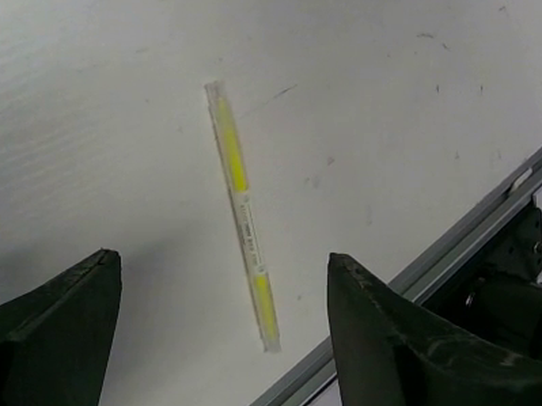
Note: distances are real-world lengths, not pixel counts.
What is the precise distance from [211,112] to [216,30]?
0.036 meters

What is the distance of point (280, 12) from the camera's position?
25.8 centimetres

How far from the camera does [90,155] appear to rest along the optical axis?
0.214m

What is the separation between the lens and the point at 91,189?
0.217 metres

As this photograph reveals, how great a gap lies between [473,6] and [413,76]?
0.072 metres

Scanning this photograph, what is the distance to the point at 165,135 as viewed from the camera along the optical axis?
23.3 cm

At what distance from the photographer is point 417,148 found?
349 mm

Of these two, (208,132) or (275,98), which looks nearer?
(208,132)

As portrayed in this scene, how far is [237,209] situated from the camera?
26.6 cm

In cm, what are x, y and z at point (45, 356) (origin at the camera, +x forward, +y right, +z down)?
(9.3, -4.0, 2.7)

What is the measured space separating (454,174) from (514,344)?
0.125 meters

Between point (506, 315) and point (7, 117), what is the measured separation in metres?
0.346

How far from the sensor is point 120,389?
24.8cm

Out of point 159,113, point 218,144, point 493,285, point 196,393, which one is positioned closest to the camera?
point 159,113

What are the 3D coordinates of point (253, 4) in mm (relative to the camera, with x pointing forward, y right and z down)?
(247, -8, -92)

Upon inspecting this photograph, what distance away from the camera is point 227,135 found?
252 mm

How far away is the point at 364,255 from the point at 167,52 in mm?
182

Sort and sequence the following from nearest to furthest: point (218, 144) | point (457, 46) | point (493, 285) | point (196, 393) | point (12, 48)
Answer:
point (12, 48) → point (218, 144) → point (196, 393) → point (457, 46) → point (493, 285)

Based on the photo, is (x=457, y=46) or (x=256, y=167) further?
(x=457, y=46)

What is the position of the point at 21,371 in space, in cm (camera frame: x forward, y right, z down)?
(8.3, -4.0, 2.7)

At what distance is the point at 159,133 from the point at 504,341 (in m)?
0.292

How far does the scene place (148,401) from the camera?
26.0cm

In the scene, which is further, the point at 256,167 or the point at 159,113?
the point at 256,167
